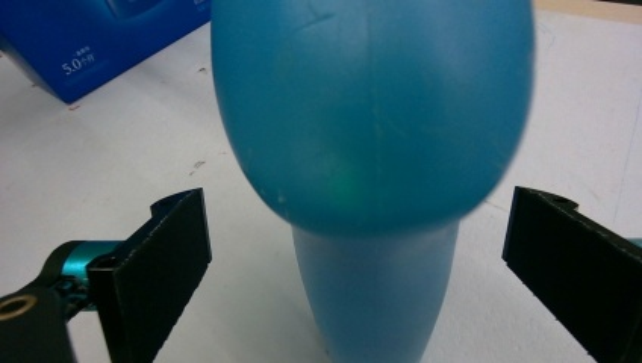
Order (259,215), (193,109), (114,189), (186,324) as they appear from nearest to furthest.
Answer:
(186,324)
(259,215)
(114,189)
(193,109)

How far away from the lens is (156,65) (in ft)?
1.224

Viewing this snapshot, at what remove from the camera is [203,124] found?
0.955 feet

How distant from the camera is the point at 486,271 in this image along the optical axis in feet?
0.586

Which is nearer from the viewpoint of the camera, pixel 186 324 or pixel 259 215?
pixel 186 324

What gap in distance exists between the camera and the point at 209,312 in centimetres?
18.2

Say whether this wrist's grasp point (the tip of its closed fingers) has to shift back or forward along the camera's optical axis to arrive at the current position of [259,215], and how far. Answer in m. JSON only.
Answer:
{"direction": "forward", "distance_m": 0.108}

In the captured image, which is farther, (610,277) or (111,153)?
(111,153)

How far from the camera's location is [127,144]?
0.942 ft

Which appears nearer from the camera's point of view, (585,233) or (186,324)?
(585,233)

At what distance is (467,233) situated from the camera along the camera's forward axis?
0.638 ft

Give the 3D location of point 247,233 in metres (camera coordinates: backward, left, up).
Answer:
(-0.212, 0.047, -0.034)

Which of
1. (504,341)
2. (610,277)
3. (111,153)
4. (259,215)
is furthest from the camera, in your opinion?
(111,153)

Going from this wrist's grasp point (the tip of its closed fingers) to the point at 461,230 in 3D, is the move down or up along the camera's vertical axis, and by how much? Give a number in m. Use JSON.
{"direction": "down", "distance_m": 0.023}

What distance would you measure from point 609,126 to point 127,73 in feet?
1.492

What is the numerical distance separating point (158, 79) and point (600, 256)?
0.389 meters

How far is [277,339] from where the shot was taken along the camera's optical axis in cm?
16.9

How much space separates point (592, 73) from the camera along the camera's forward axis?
0.271 metres

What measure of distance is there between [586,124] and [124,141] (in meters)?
0.371

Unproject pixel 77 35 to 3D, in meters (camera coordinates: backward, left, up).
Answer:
(-0.324, 0.241, 0.145)

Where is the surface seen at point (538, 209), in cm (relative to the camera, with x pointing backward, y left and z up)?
(-8.4, -5.6, -0.7)

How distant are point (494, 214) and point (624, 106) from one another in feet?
0.489

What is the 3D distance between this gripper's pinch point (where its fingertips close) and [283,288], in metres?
0.096

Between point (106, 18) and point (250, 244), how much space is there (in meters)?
0.302

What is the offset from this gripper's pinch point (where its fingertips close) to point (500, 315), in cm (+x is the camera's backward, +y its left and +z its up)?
(-5.2, -8.2, -6.1)

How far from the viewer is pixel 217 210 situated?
227 millimetres

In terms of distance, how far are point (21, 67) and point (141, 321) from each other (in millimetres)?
413
